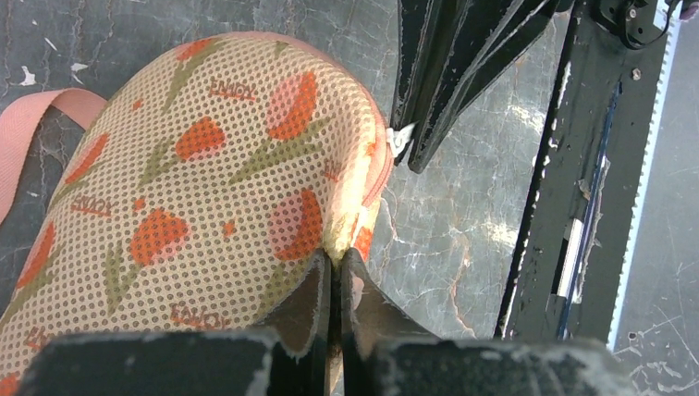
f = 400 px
By my estimate, the point at (404, 217) is 294 millimetres from the camera.
Of the point at (302, 154) and the point at (20, 29), the lower depth value goes to the point at (302, 154).
The point at (340, 242) has a depth from the camera of 130 millimetres.
The camera sees the point at (581, 148) at a depth of 362 millimetres.
The point at (317, 230) lies at roughly 152 millimetres from the camera.
distance from the point at (20, 29) to the point at (317, 230) is roughly 207 millimetres
